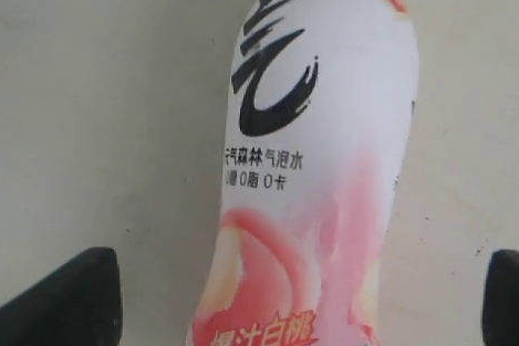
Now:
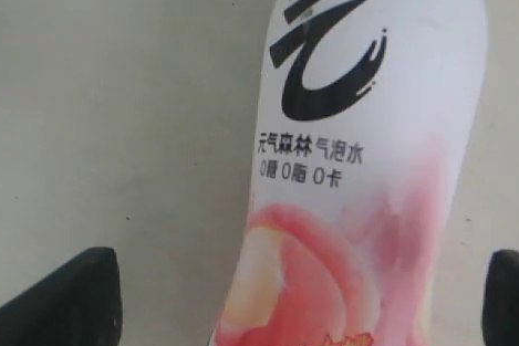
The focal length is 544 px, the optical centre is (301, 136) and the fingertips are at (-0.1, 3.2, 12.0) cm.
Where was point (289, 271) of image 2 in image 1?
[246, 262]
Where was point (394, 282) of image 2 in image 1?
[333, 267]
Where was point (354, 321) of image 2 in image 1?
[299, 300]
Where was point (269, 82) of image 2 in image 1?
[231, 105]
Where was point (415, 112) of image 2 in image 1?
[346, 124]
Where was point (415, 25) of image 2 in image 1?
[345, 52]
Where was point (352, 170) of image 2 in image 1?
[294, 175]
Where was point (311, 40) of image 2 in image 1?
[259, 69]
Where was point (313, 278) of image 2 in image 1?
[265, 266]
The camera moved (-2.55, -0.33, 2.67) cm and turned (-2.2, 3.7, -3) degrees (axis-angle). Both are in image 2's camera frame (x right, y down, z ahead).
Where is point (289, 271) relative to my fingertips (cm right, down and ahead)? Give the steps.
In image 1: (246, 262)
Lens distortion: small
Corrected for the turn = (246, 262) rotated by (2.2, -3.7, 3) degrees = (205, 237)
Disparity in x = 205 - 289 = -84 px
Pixels from centre = 205 - 301 = -96 px
Depth = (focal length * move right - pixels from centre * move ahead) / disparity = (544 * (-2.55) - (-96) * 2.67) / (-84) = (-1387.2 - (-256.32)) / (-84) = -1130.88 / (-84) = 13.5 cm
Right of the camera = (x - centre x) * depth / focal length = (289 - 301) * 13.5 / 544 = -0.3 cm
Down from the camera = (y - centre y) * depth / focal length = (271 - 136) * 13.5 / 544 = 3.4 cm
Offset = (right, down, depth) - fingertips = (-0.3, 3.4, 13.5) - (-0.1, 3.2, 12.0) = (-0.2, 0.2, 1.5) cm
Would closing now pinch that exact spot? maybe
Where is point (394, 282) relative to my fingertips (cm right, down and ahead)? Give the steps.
In image 1: (333, 267)
Lens distortion: small
Corrected for the turn = (333, 267) rotated by (2.2, -3.7, 3) degrees = (291, 246)
Disparity in x = 291 - 394 = -103 px
Pixels from centre = 291 - 301 = -10 px
Depth = (focal length * move right - pixels from centre * move ahead) / disparity = (544 * (-2.55) - (-10) * 2.67) / (-103) = (-1387.2 - (-26.7)) / (-103) = -1360.5 / (-103) = 13.2 cm
Right of the camera = (x - centre x) * depth / focal length = (394 - 301) * 13.2 / 544 = 2.3 cm
Down from the camera = (y - centre y) * depth / focal length = (282 - 136) * 13.2 / 544 = 3.5 cm
Offset = (right, down, depth) - fingertips = (2.3, 3.5, 13.2) - (-0.1, 3.2, 12.0) = (2.4, 0.3, 1.2) cm
Would closing now pinch that exact spot? maybe
